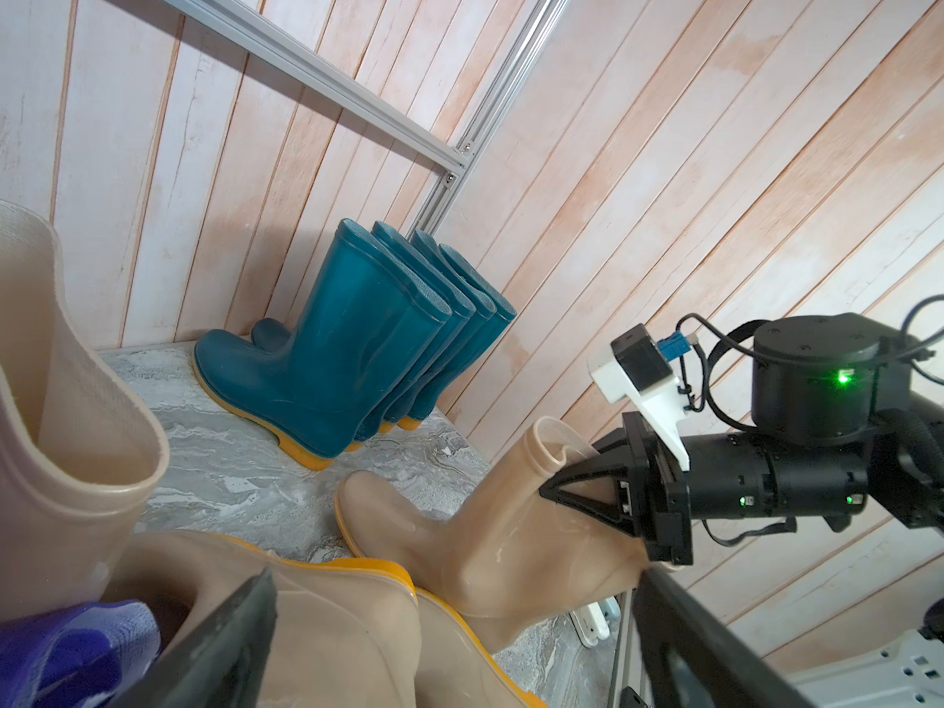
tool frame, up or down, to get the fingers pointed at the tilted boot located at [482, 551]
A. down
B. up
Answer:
A
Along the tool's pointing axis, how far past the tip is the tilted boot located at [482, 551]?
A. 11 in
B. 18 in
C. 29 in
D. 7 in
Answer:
D
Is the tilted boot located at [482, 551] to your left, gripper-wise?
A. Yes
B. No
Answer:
B
